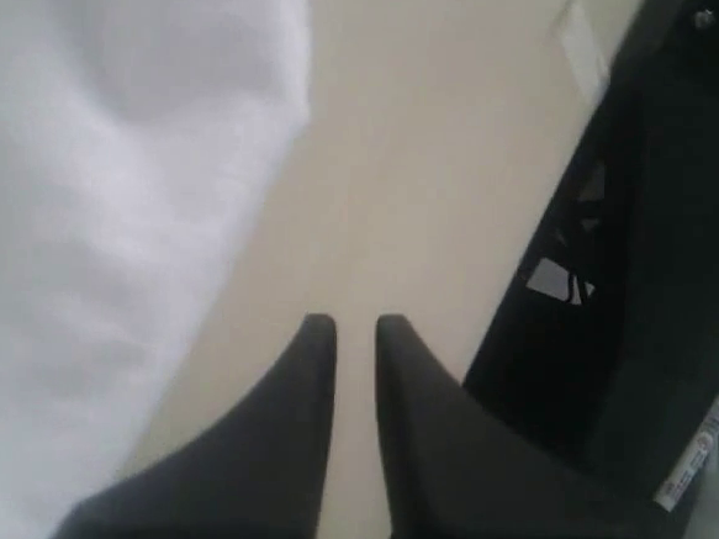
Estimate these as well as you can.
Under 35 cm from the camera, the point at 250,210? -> yes
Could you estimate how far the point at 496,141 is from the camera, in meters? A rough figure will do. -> about 0.27 m
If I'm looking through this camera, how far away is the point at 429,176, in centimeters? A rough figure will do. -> about 26 cm
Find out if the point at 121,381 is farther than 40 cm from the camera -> no
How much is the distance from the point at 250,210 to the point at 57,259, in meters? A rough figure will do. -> about 0.07 m
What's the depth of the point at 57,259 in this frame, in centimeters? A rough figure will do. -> about 21 cm
